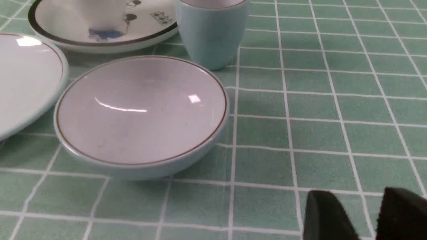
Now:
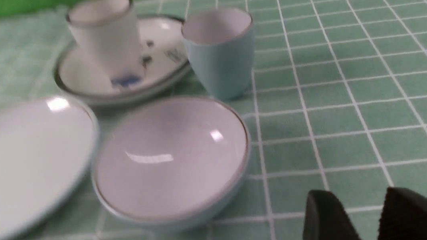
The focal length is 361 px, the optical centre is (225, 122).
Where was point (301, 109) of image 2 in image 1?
[281, 90]
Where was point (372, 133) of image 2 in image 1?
[346, 124]
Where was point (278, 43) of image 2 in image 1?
[269, 24]
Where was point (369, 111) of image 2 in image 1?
[347, 103]
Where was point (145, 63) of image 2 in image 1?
[128, 20]
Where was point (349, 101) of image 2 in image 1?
[329, 90]
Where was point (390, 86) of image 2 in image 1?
[370, 83]
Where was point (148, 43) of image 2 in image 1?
[134, 2]
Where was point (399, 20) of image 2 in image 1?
[389, 23]
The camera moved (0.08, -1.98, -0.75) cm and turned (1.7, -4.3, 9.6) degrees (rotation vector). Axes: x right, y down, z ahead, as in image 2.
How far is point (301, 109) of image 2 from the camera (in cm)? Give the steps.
In image 1: (281, 90)
Lens distortion: small
Corrected for the turn = (281, 90) rotated by (-1.7, 4.3, -9.6) degrees = (303, 89)
Disparity in y = 89 - 109 = -20 px
Pixels from centre = 89 - 122 = -33 px
Depth = (focal length * move down - pixels from centre * move ahead) / disparity = (361 * (-1.98) - (-33) * (-0.75)) / (-20) = (-714.78 - 24.75) / (-20) = -739.53 / (-20) = 37.0 cm
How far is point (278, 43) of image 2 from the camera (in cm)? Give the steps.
In image 1: (269, 24)
Lens distortion: small
Corrected for the turn = (269, 24) rotated by (-1.7, 4.3, -9.6) degrees = (280, 26)
Disparity in y = 26 - 43 = -17 px
Pixels from centre = 26 - 122 = -96 px
Depth = (focal length * move down - pixels from centre * move ahead) / disparity = (361 * (-1.98) - (-96) * (-0.75)) / (-17) = (-714.78 - 72) / (-17) = -786.78 / (-17) = 46.3 cm
